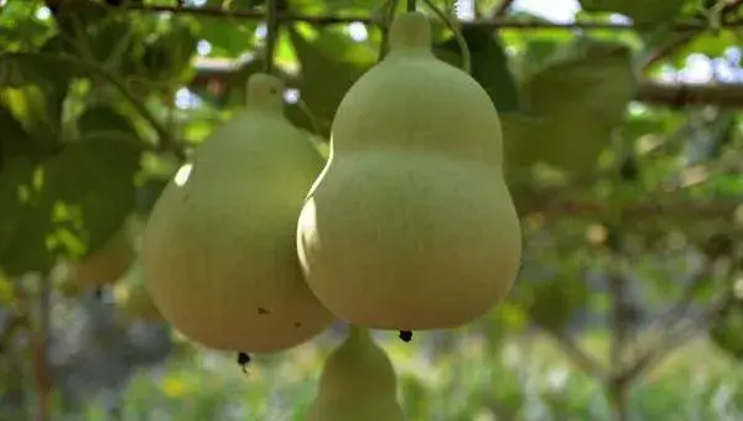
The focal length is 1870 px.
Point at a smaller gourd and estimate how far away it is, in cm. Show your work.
Pixel: (238, 234)
Opposite edges: (223, 348), (258, 73)
Size in the image = sqrt((258 - 223)^2 + (348 - 73)^2) = 277 px
Real size: about 21.1 cm
Depth = focal length * real size / size in the image = 1870 * 21.1 / 277 = 142.4 cm
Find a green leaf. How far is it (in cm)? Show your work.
Pixel: (99, 173)
Opposite edges: (93, 251), (104, 107)
Size in the image = sqrt((104 - 93)^2 + (251 - 107)^2) = 144 px
Real size: about 15.6 cm
Depth = focal length * real size / size in the image = 1870 * 15.6 / 144 = 202.6 cm
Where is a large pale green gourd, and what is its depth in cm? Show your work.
Pixel: (411, 196)
Opposite edges: (404, 327), (421, 15)
Size in the image = sqrt((421 - 404)^2 + (327 - 15)^2) = 312 px
Real size: about 22.0 cm
Depth = focal length * real size / size in the image = 1870 * 22.0 / 312 = 131.9 cm
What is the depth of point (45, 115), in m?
1.984
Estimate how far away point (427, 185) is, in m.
1.305
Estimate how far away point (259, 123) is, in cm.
148.4
